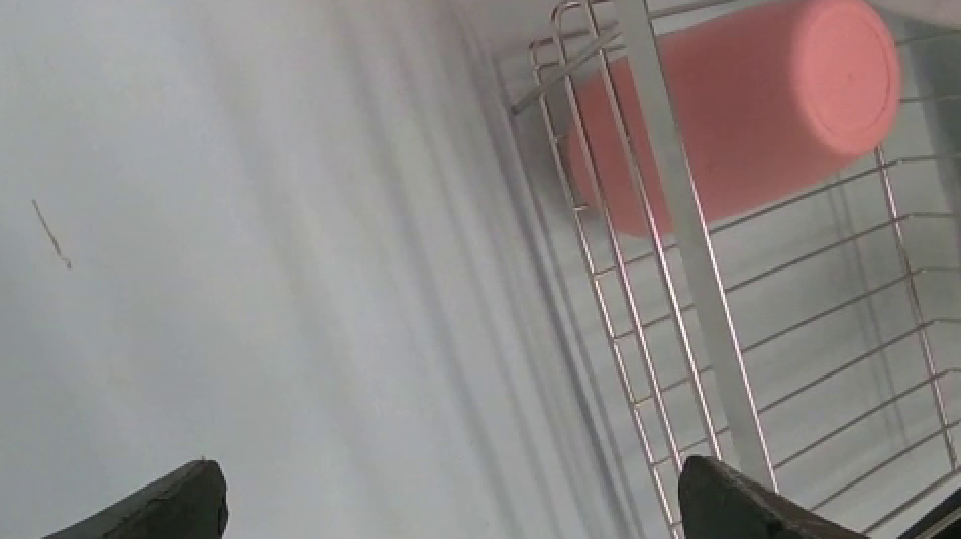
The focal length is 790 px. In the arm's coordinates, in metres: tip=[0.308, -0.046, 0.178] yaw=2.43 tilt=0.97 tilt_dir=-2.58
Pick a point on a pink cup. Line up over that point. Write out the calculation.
Pink cup: pixel (786, 85)
Going straight down, the gripper lands at: (278, 442)
Offset right in the image: about 0.130 m
Offset up in the image: about 0.112 m
Image right, in the arm's axes = (cos(yaw), sin(yaw)) = (cos(2.43), sin(2.43)) = (-0.757, 0.653)
Image up, in the arm's axes = (-sin(yaw), cos(yaw)) = (-0.653, -0.757)
Move = offset right * image right + offset up * image up = 0.130 * (-0.757, 0.653) + 0.112 * (-0.653, -0.757) = (-0.172, 0.000) m
New position = tip + move = (0.308, -0.046) + (-0.172, 0.000) = (0.136, -0.046) m
Distance to move = sqrt((-0.172)^2 + 0.000^2) = 0.172 m
Lined up already (within 0.02 m)? 0.172 >= 0.02, so no
